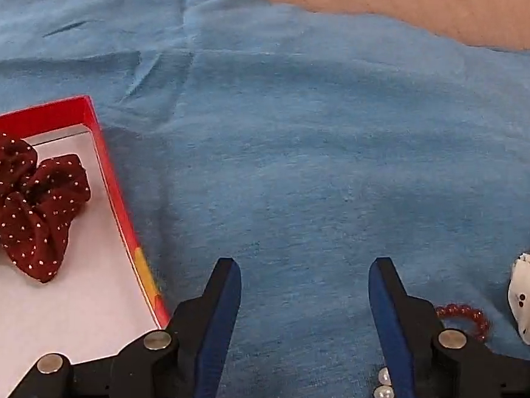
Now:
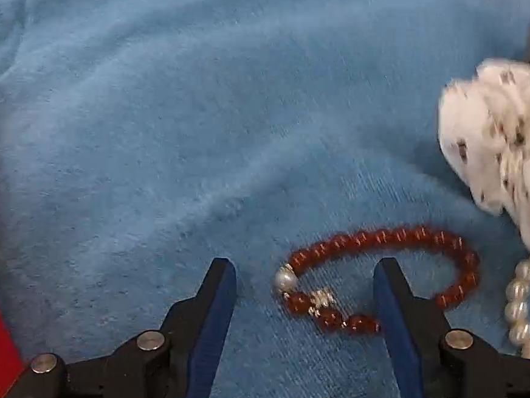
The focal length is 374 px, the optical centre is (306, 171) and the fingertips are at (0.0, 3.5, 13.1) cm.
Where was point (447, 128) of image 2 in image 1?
[515, 285]
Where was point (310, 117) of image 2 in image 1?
[420, 251]
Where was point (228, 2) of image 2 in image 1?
[364, 136]
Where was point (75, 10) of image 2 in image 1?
[235, 91]
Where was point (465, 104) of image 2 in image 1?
[529, 271]
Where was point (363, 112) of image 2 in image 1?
[456, 254]
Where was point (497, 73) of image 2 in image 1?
out of view
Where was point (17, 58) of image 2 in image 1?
[177, 114]
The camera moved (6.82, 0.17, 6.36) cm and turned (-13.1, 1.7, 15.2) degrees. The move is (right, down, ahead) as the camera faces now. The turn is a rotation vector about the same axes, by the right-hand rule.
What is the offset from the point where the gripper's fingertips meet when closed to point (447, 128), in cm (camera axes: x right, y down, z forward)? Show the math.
Same point in image 1: (515, 285)
Lens distortion: too large to triangulate
Depth by eye: about 13.3 cm
Right of the camera: about 5.3 cm
Down from the camera: about -1.6 cm
From the fingertips = (right, down, depth) - fingertips = (5.3, -1.6, 13.3) - (0.0, 3.5, 13.1) = (5.3, -5.1, 0.2) cm
Between the fingers? no
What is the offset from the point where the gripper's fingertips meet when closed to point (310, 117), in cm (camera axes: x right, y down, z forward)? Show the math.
Same point in image 1: (420, 251)
Lens distortion: too large to triangulate
Depth by eye: about 15.5 cm
Right of the camera = (x - centre x) * depth / focal length = (310 - 306) * 15.5 / 374 = 0.2 cm
Down from the camera = (y - centre y) * depth / focal length = (117 - 171) * 15.5 / 374 = -2.2 cm
From the fingertips = (right, down, depth) - fingertips = (0.2, -2.2, 15.5) - (0.0, 3.5, 13.1) = (0.2, -5.7, 2.4) cm
Between the fingers? no
